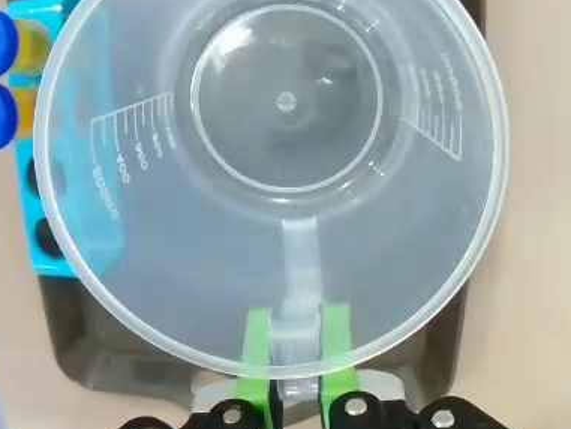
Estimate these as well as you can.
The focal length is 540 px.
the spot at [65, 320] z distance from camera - 37 cm
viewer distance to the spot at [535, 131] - 32 cm
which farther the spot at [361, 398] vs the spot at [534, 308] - The spot at [534, 308]
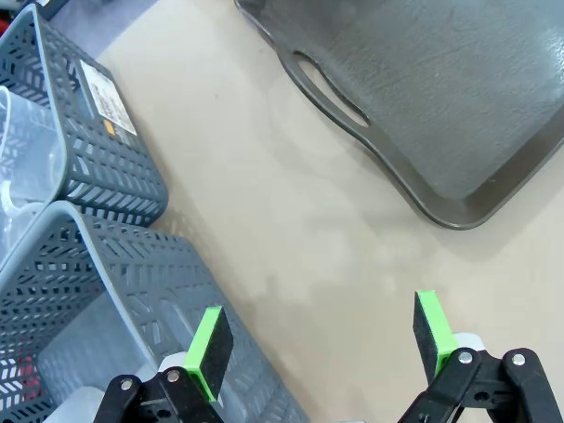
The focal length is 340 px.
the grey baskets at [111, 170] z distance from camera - 21 cm
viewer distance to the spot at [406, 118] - 23 cm
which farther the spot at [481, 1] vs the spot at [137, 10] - The spot at [137, 10]
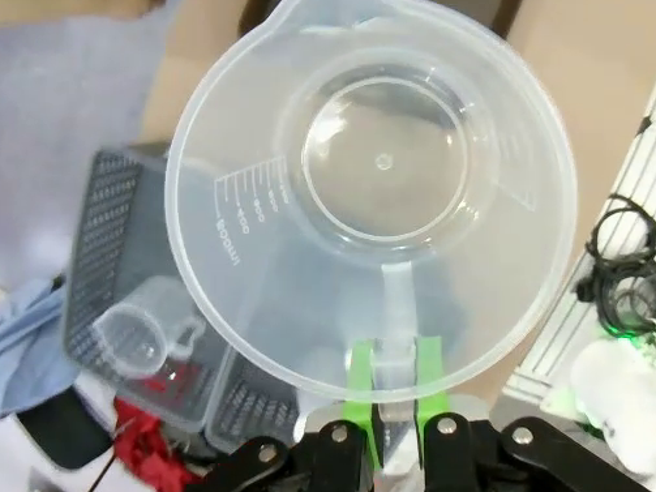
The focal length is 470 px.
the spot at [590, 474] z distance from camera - 8 cm
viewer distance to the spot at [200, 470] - 171 cm
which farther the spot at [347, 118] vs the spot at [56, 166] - The spot at [56, 166]
